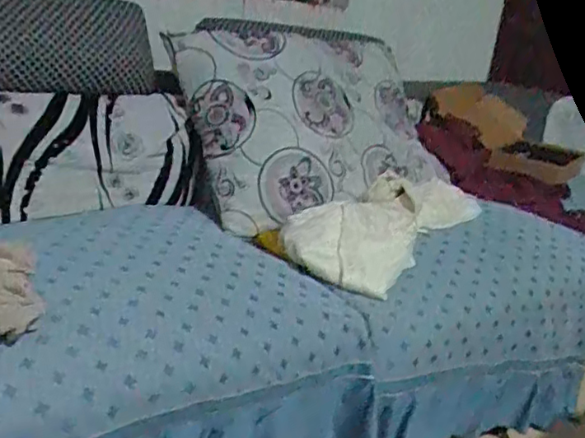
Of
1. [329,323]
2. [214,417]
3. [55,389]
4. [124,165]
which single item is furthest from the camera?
[124,165]

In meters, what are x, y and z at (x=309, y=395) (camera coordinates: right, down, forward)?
(0.030, 0.314, 1.102)

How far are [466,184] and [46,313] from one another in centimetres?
122.8

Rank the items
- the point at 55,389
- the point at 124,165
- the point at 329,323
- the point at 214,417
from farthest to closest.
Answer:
the point at 124,165 → the point at 329,323 → the point at 214,417 → the point at 55,389

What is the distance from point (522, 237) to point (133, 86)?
3.458 feet

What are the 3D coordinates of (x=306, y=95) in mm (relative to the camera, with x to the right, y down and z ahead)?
(37, -318, 1604)

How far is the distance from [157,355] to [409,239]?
0.67 metres

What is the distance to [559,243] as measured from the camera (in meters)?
1.62

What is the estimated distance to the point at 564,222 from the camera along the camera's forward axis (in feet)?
5.87

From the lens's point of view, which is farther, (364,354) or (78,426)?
(364,354)

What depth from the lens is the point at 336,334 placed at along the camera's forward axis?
3.712ft

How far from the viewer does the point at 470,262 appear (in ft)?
4.58

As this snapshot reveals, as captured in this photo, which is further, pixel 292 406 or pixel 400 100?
pixel 400 100

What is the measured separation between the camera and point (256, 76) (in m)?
1.52

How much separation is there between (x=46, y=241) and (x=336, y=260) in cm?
57.1

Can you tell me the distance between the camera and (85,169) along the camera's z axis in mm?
1367

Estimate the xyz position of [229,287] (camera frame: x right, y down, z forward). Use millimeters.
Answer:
(-112, 122, 1104)

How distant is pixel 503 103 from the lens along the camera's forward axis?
8.151 ft

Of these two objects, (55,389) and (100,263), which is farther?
(100,263)

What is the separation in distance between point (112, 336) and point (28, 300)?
12.9 centimetres

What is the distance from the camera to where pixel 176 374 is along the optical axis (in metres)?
0.93

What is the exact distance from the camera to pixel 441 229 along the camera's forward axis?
146.6 centimetres

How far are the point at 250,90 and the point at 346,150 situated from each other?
0.934 feet
